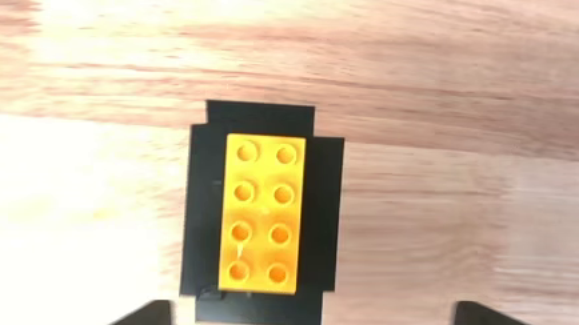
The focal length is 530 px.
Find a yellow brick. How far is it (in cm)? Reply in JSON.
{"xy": [266, 165], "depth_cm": 21.9}
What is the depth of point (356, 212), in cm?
24.1
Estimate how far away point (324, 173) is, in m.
0.240
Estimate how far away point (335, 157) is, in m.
0.240
